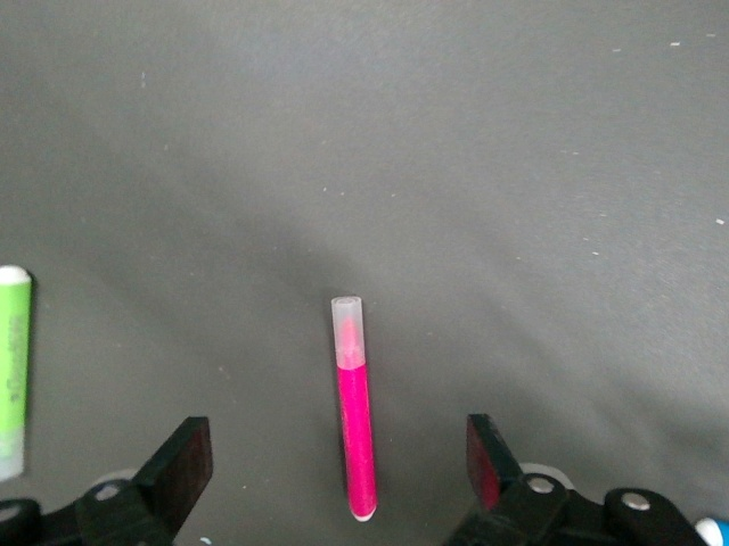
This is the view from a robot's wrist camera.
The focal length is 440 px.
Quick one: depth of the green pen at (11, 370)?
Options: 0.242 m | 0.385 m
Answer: 0.242 m
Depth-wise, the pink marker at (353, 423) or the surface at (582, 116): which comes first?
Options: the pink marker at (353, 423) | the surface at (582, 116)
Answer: the surface at (582, 116)
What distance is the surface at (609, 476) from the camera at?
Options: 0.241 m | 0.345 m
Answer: 0.241 m
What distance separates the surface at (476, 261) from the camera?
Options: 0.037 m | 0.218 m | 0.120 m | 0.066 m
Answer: 0.218 m
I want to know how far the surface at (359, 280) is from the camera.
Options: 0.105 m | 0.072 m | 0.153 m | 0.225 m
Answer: 0.225 m
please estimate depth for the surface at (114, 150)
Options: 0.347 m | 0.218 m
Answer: 0.218 m
